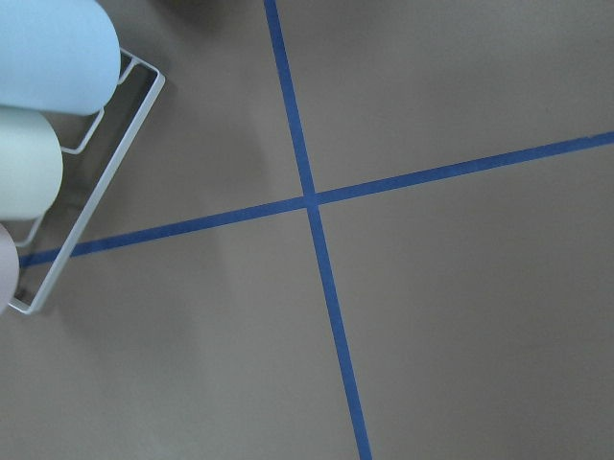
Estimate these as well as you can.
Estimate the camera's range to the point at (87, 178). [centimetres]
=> 37.8
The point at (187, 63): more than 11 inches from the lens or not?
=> yes
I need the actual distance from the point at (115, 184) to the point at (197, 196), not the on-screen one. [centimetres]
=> 7.1
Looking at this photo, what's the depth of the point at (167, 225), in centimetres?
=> 37.8
